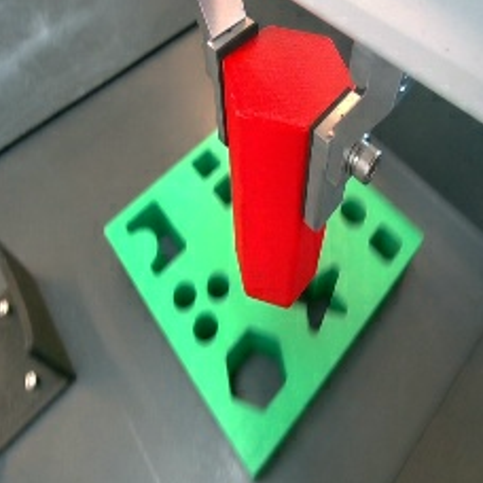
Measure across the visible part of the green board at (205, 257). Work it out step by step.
Actual span ≈ 23.7 cm
Opposite edges: (131, 204), (341, 354)
Span in pixels = √((341 − 131)² + (354 − 204)²) = 258 px
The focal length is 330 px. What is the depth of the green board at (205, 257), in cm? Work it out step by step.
Depth = focal length × actual span ÷ span in pixels = 330 × 23.7 ÷ 258 = 30.3 cm
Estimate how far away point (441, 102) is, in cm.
35.7
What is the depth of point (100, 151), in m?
0.447
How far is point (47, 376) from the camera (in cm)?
32.0
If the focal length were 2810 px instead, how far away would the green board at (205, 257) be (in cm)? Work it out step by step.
Depth = focal length × actual span ÷ span in pixels = 2810 × 23.7 ÷ 258 = 258.1 cm
